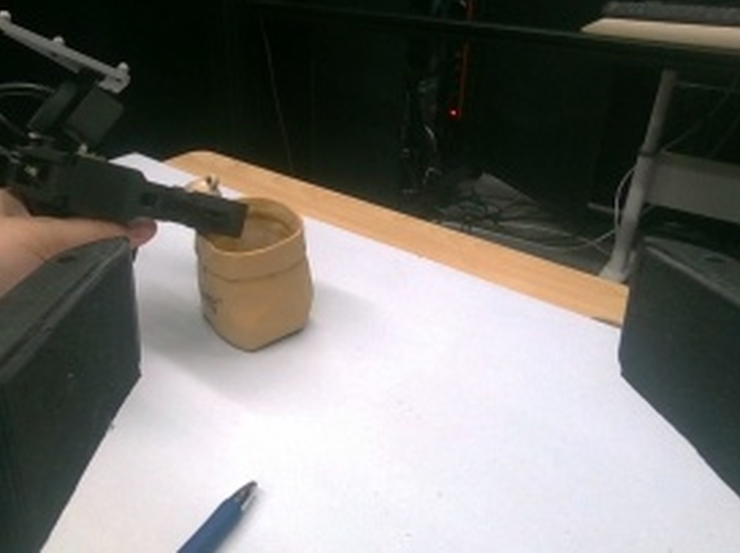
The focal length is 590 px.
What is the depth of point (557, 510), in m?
0.281
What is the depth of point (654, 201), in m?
1.599
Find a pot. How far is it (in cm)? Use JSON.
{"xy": [250, 272], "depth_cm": 35.7}
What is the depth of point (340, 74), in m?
1.549
